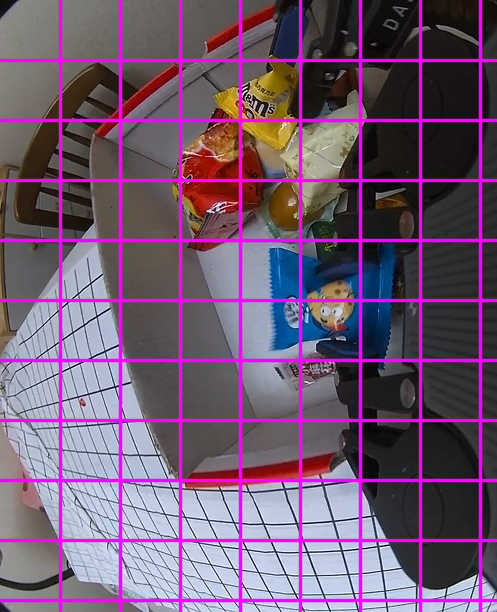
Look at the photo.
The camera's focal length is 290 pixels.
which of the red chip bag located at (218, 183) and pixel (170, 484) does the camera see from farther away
pixel (170, 484)
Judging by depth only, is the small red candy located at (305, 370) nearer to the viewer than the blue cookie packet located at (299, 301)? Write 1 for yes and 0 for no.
0
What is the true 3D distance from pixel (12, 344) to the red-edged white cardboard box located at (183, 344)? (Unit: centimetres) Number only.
60
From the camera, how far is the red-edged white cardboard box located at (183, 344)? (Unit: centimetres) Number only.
20
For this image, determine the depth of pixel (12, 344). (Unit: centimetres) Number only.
49
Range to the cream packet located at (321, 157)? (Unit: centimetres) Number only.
15
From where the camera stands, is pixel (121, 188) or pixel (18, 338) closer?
pixel (121, 188)
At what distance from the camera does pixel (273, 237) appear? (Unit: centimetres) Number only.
22
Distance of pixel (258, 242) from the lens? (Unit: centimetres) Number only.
24
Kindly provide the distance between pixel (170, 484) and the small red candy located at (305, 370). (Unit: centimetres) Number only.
24
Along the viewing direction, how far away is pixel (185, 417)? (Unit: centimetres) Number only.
17
